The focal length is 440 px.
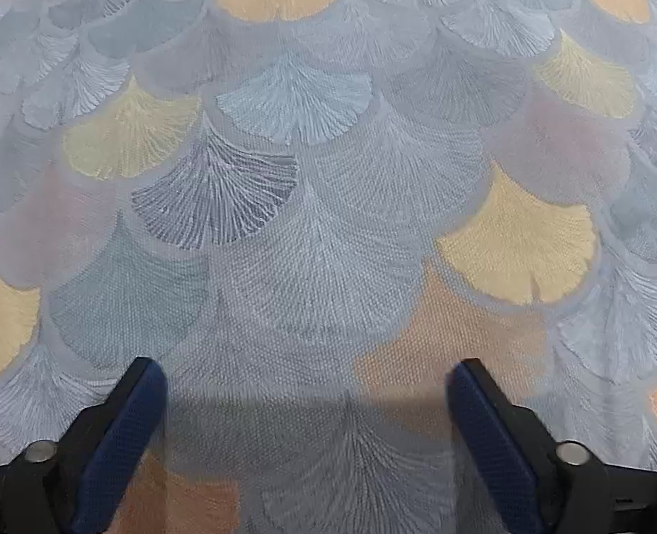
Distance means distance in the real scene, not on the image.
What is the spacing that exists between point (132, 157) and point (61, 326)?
2.53 inches

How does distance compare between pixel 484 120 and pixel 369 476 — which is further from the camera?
pixel 484 120

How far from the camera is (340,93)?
148 millimetres

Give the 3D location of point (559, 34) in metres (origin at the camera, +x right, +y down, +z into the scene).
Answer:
(0.109, -0.105, 0.160)

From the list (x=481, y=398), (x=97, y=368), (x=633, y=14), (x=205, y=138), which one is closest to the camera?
(x=481, y=398)

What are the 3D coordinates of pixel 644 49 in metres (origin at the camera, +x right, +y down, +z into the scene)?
(0.166, -0.108, 0.160)

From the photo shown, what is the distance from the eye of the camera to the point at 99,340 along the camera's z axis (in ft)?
0.396

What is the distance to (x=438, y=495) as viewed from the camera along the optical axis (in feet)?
0.349

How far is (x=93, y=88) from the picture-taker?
15.3 centimetres

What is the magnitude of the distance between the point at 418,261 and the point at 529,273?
0.037m

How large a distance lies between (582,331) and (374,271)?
2.75 inches

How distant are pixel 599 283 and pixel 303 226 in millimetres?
99

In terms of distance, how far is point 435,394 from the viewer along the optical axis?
11.6 centimetres

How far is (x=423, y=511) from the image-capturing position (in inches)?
4.14

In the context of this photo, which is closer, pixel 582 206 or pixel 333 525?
pixel 333 525

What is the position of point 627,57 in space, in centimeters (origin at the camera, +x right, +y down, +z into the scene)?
(14.8, -9.9, 15.7)

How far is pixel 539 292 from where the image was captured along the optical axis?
124 mm

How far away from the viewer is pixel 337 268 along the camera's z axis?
12.7 centimetres

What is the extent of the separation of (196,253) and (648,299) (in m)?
0.153

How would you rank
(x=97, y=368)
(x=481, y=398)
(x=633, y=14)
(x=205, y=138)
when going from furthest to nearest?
(x=633, y=14)
(x=205, y=138)
(x=97, y=368)
(x=481, y=398)

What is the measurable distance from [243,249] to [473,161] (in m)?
0.081

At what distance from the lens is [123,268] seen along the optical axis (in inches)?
5.04
